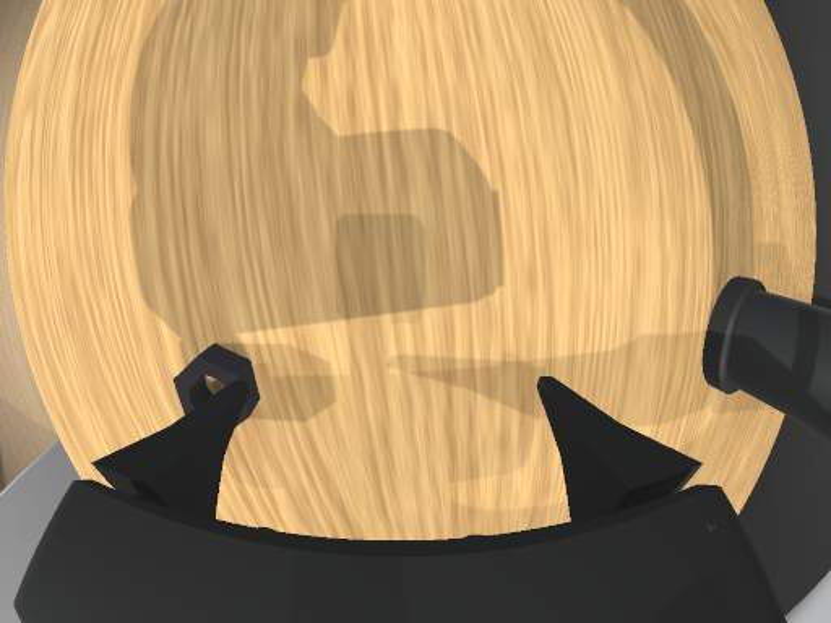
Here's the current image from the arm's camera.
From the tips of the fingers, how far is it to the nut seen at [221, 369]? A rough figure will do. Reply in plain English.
About 0.07 metres straight-line.
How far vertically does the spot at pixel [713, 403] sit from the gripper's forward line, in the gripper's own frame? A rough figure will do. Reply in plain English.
Just 0.09 metres down.
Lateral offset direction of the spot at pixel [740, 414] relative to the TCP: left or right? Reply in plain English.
right
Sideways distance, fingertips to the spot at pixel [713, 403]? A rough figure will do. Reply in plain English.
Roughly 0.26 metres right for the spot at pixel [713, 403].
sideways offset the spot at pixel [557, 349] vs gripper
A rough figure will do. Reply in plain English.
About 0.08 metres right.
